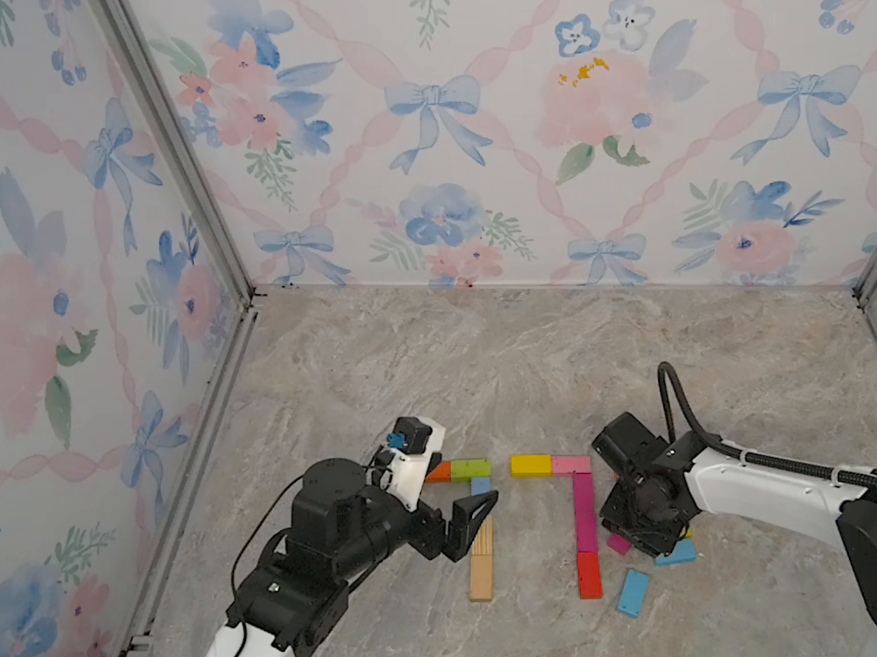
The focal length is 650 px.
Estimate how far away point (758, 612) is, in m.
0.866
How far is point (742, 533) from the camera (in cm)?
93.8
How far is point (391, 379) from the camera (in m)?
1.106
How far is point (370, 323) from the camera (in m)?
1.186
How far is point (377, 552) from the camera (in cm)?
65.0
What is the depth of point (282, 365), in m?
1.129
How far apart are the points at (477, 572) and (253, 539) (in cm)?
34.9
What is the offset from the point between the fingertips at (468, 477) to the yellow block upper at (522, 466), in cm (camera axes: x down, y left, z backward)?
2.4, -6.5, -22.3
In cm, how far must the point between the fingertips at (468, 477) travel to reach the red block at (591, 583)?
25.8
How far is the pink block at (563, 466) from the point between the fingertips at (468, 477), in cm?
25.9
